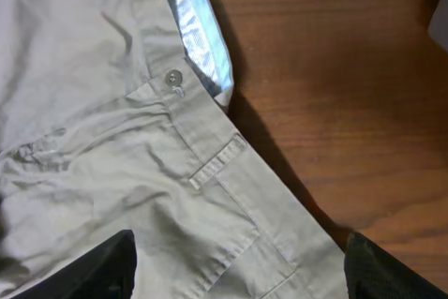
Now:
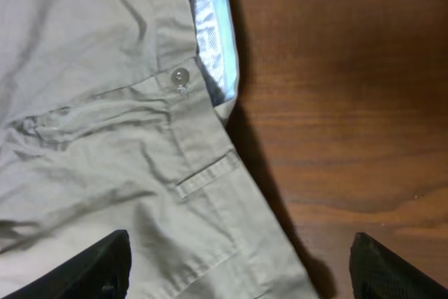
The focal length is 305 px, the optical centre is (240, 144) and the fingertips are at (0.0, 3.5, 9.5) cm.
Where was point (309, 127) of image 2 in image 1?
[288, 148]
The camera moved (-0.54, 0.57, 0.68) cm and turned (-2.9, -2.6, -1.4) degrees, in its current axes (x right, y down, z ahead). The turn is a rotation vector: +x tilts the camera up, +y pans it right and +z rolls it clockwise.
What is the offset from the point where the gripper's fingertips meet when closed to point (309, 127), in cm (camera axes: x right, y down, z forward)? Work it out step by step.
Match in image 1: (288, 148)
Lens distortion: small
Corrected for the turn = (288, 148) rotated by (2.9, 2.6, 1.4) degrees = (302, 134)
Shift in x = 302 - 309 = -7 px, too small to triangulate
Depth ≈ 23.6 cm
Right of the camera = (x - centre x) * depth / focal length = (309 - 240) * 23.6 / 305 = 5.3 cm
Down from the camera = (y - centre y) * depth / focal length = (127 - 144) * 23.6 / 305 = -1.3 cm
From the fingertips = (right, down, depth) - fingertips = (5.3, -1.3, 23.6) - (0.0, 3.5, 9.5) = (5.3, -4.8, 14.1) cm
Between the fingers? no
